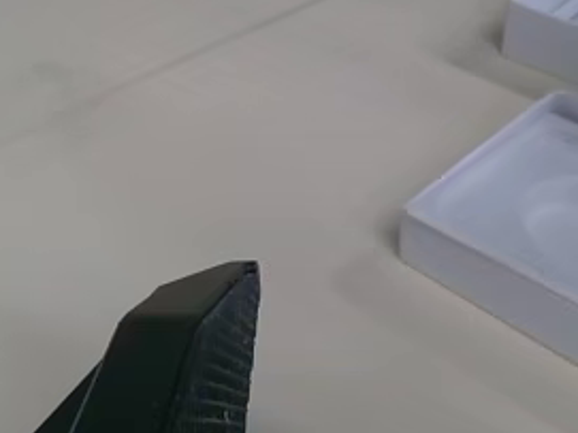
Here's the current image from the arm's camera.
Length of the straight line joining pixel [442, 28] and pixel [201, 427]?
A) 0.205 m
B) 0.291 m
B

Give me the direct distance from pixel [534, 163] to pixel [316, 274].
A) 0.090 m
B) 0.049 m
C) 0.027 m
A

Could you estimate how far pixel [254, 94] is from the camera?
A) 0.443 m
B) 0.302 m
B

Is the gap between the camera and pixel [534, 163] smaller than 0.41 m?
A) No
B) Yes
B

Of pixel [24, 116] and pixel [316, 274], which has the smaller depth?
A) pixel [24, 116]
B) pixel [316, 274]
B

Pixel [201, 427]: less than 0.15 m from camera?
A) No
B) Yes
B

